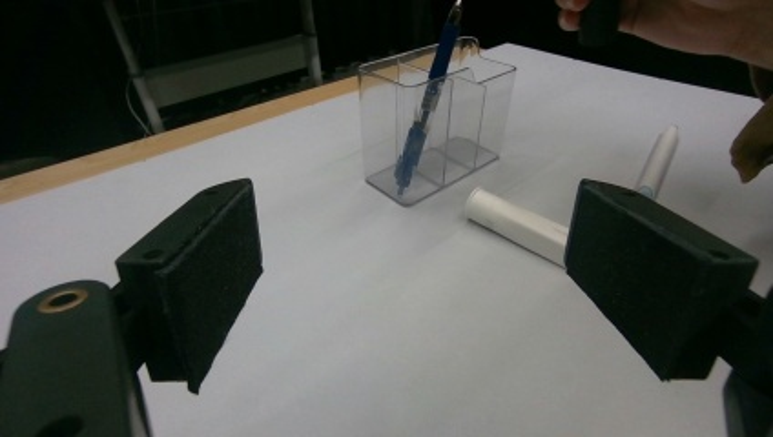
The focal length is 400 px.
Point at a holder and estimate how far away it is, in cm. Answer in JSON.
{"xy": [465, 126], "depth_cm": 32.3}
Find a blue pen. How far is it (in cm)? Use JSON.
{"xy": [416, 133], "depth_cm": 29.2}
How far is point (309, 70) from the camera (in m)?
1.89
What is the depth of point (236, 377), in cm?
21.3
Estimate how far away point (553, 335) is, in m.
0.23
